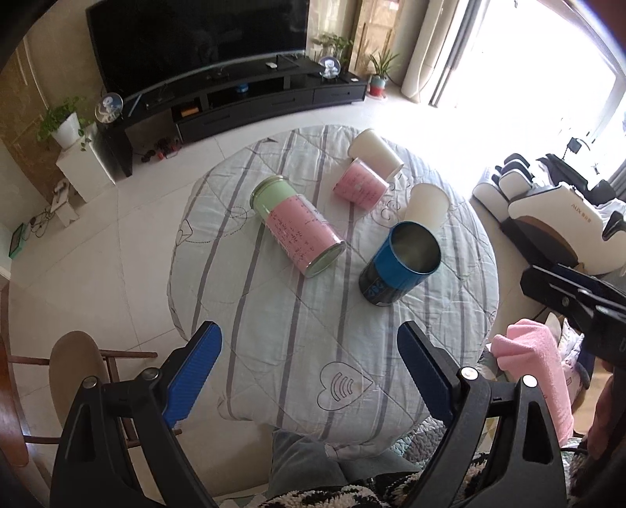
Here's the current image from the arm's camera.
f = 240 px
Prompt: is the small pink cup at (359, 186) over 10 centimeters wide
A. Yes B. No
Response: B

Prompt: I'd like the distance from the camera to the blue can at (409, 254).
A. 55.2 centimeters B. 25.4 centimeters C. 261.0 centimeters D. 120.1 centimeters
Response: B

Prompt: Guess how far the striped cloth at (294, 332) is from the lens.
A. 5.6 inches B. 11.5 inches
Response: B

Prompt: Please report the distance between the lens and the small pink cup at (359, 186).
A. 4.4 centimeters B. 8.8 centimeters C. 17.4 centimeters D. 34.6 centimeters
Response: D

